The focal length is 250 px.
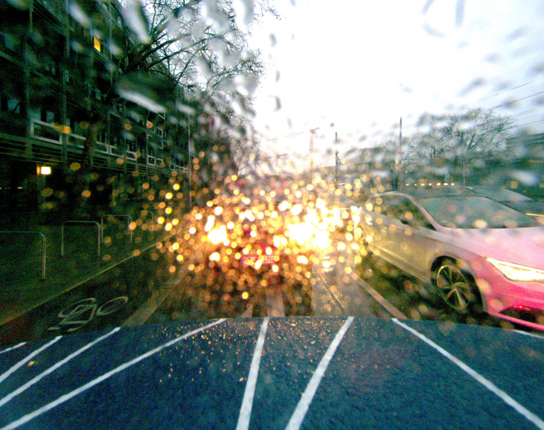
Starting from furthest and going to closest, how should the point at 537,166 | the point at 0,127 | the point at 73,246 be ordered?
the point at 537,166 → the point at 0,127 → the point at 73,246

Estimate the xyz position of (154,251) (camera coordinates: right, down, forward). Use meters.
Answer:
(-3.49, 1.04, 7.43)

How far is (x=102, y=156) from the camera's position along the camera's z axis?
770 inches

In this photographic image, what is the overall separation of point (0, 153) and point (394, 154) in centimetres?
7705

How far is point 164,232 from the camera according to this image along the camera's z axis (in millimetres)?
10130

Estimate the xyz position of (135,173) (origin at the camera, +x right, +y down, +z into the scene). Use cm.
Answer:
(-1525, -465, 2715)

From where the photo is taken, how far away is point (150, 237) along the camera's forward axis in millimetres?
8861

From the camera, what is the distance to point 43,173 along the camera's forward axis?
15.6 m

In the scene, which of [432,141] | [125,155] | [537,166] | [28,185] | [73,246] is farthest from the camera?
[432,141]

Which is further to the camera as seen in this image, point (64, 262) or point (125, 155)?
point (125, 155)

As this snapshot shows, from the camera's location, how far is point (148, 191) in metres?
30.9

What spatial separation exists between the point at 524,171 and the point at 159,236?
5459 cm

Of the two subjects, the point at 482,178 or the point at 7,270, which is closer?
the point at 7,270

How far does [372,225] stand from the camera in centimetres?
511

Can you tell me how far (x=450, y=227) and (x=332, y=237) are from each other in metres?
5.46

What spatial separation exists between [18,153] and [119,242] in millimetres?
11560

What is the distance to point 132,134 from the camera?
85.8 feet

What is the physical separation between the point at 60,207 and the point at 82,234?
15.6m

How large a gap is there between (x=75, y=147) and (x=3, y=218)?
235 inches

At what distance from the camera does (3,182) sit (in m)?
19.0

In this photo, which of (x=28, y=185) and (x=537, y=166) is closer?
(x=28, y=185)

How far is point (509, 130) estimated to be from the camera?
55.4m

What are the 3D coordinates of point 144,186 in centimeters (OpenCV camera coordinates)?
(-1578, -357, 3028)
